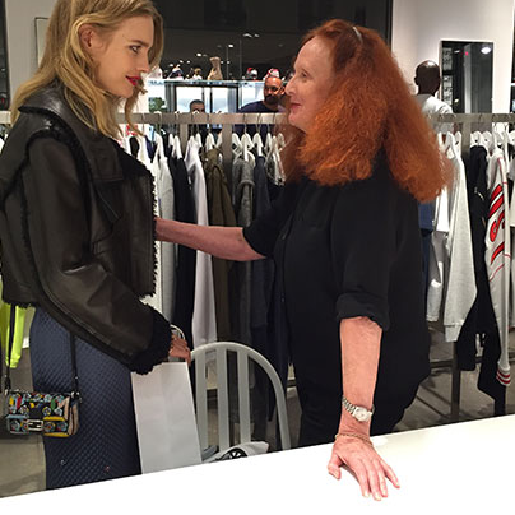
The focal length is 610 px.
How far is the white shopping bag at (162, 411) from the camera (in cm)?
135.7
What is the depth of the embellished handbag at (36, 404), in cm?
130.0
